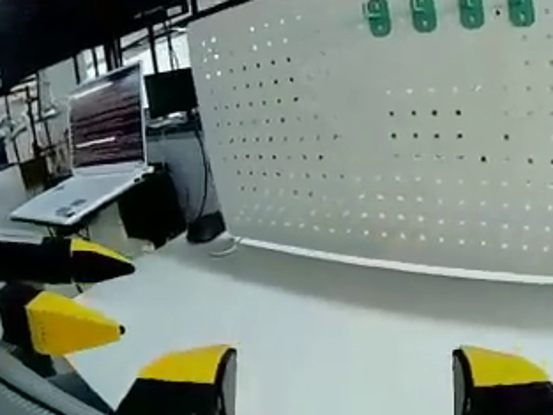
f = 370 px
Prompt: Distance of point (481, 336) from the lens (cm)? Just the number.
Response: 31.7

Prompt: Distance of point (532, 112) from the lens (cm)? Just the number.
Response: 29.8

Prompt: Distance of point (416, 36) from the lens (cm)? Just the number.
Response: 34.0

